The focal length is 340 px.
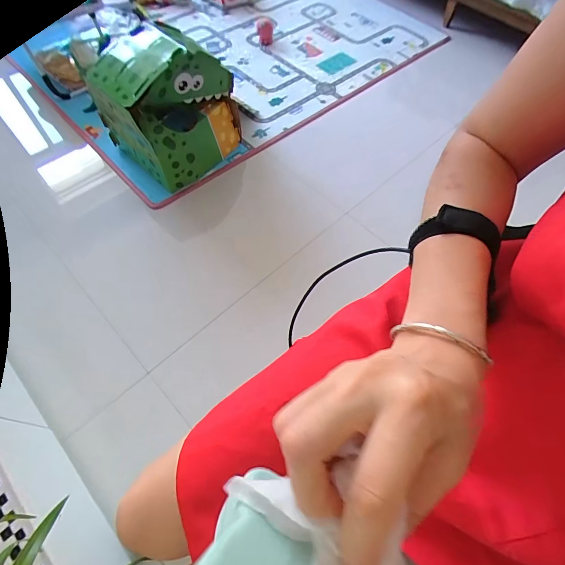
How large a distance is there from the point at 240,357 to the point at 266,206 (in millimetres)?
976

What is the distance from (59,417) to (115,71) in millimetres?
955

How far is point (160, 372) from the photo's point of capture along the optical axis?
92.3cm

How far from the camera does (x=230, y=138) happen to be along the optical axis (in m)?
1.361

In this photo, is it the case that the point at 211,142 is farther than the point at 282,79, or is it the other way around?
the point at 282,79

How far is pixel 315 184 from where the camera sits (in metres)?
1.849

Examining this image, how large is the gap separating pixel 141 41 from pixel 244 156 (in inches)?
19.43

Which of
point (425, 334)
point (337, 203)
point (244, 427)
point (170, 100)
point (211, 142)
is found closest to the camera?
point (425, 334)

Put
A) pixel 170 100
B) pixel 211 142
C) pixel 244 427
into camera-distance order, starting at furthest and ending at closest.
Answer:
pixel 211 142 → pixel 170 100 → pixel 244 427

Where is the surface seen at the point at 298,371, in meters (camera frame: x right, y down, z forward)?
(0.018, 0.096, 0.363)

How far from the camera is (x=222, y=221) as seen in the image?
166.9 centimetres

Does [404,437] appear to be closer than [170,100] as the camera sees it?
Yes

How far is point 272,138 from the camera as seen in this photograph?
1466 millimetres

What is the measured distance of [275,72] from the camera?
169.3cm

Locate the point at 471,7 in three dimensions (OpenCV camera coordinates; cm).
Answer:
(109.3, -158.9, 195.1)

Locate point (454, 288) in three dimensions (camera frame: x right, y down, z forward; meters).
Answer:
(0.116, 0.004, 0.226)

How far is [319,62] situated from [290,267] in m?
1.273

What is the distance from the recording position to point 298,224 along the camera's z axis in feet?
6.580

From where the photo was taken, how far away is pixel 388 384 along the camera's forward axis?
0.466ft

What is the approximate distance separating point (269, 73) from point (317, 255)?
1.079 meters

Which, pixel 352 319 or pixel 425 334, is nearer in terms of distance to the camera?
pixel 425 334

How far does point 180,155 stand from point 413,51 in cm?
165.0

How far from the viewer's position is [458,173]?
0.301 meters
